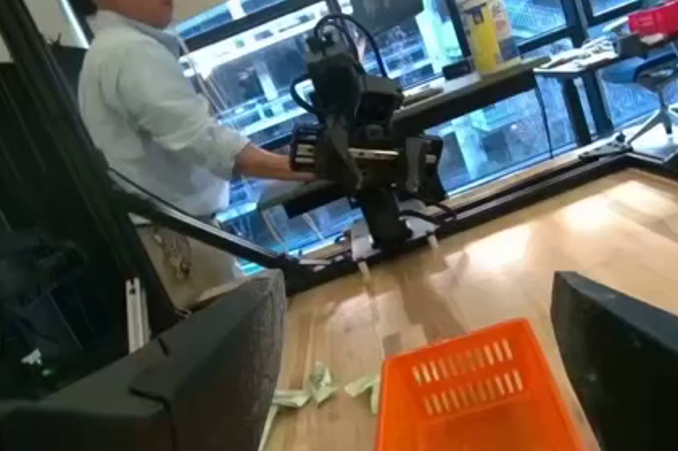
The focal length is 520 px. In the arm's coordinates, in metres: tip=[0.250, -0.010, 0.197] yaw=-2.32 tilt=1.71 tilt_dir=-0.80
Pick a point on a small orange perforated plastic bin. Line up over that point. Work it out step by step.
Small orange perforated plastic bin: pixel (475, 427)
Spot straight below the gripper: below the picture
Gap right in the picture ≈ -0.011 m
Gap up in the picture ≈ 0.222 m
Picture right, in the arm's axes = (cos(yaw), sin(yaw)) = (cos(-2.32), sin(-2.32)) = (-0.681, -0.732)
Picture up, in the arm's axes = (-sin(yaw), cos(yaw)) = (0.732, -0.681)
Move = gap right · picture right + gap up · picture up = -0.011 · (-0.681, -0.732) + 0.222 · (0.732, -0.681) = (0.170, -0.143) m
Goal = tip + move = (0.250, -0.010) + (0.170, -0.143) = (0.420, -0.153) m
Length of the move = √(0.170² + (-0.143)²) = 0.222 m
Lined up already (within 0.02 m)? 0.222 ≥ 0.02, so no
